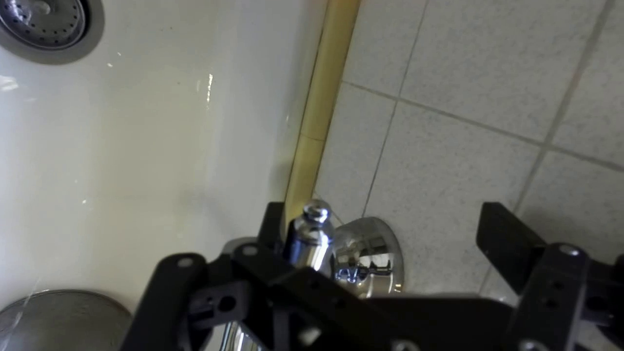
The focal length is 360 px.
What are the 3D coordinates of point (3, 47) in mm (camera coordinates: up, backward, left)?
(134, -369, 321)

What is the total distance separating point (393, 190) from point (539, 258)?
0.408ft

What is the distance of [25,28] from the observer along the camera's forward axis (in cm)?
37.2

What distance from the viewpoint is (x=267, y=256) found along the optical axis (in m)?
0.111

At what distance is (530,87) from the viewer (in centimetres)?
16.0

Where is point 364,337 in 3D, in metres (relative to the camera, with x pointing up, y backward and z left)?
(-0.032, -0.071, -0.010)

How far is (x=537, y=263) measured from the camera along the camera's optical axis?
102 millimetres

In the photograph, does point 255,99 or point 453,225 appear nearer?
point 453,225

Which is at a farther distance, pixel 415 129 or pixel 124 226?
pixel 124 226

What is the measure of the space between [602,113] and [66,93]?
47.4 cm

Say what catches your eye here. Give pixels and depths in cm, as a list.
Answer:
- chrome handle [315, 243]: 14.2 cm

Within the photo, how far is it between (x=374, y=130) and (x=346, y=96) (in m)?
0.060

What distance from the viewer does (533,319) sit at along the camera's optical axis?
77 millimetres

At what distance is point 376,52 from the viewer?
0.907ft

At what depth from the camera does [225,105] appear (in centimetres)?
45.2

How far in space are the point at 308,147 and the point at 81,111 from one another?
274 millimetres

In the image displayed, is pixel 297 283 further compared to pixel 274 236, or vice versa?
pixel 274 236

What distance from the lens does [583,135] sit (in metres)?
0.138
